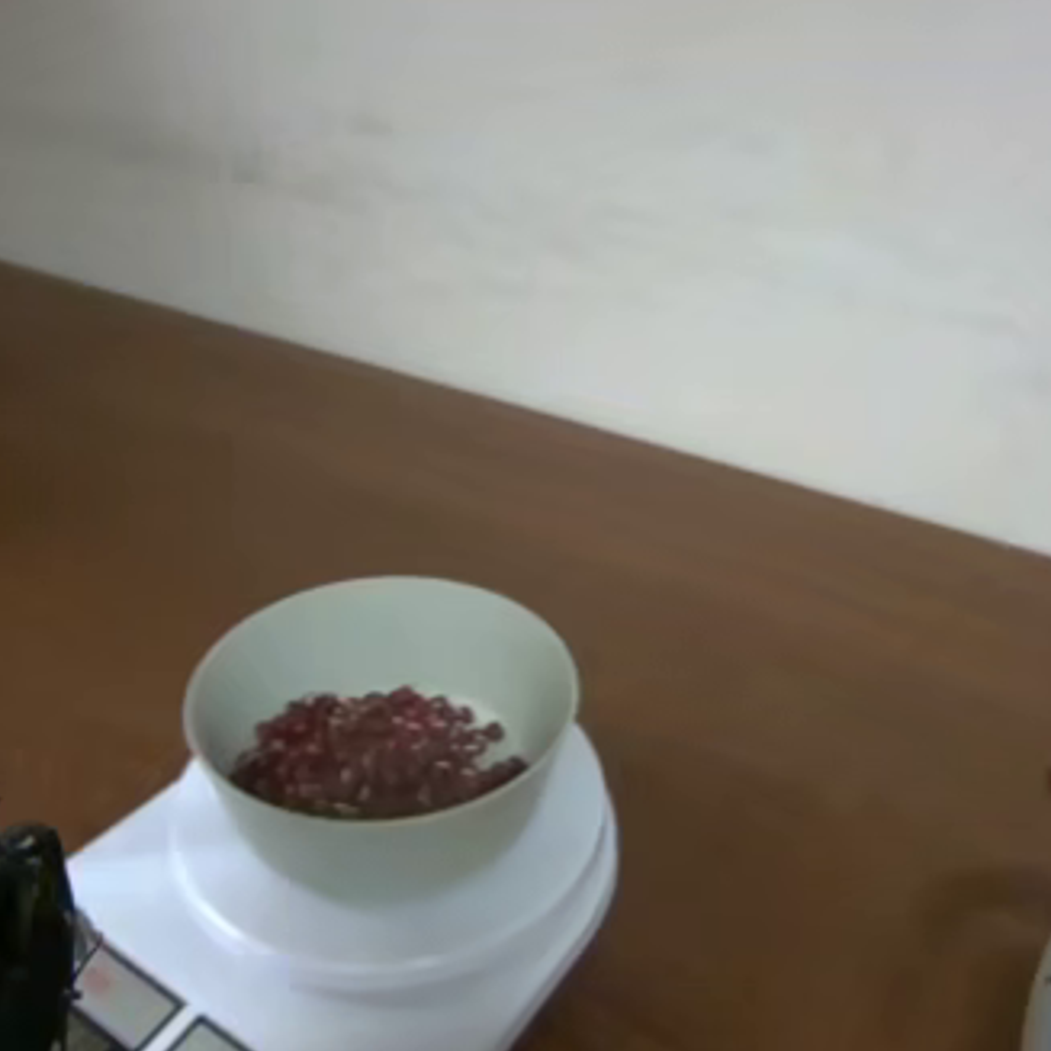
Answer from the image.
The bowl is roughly 4.6 inches across.
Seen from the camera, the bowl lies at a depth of 14.9 inches.
